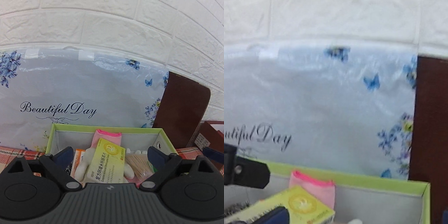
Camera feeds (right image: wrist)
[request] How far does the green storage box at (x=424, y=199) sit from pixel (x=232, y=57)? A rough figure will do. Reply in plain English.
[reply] 314mm
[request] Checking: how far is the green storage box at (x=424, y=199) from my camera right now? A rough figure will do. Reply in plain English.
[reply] The depth is 244mm.
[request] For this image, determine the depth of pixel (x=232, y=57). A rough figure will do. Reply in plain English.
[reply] It's roughly 324mm from the lens.
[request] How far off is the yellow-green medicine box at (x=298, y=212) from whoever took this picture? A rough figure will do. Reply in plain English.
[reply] 259mm or so.
